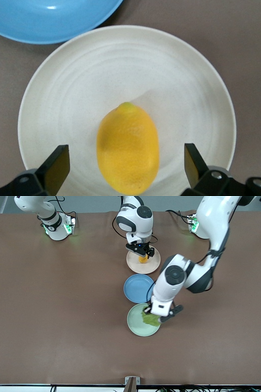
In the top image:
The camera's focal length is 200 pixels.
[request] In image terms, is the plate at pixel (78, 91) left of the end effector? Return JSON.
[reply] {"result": true}
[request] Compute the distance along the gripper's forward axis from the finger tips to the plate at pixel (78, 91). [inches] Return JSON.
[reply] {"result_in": 2.3}
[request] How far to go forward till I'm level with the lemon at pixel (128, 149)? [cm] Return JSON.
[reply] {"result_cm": 0.9}
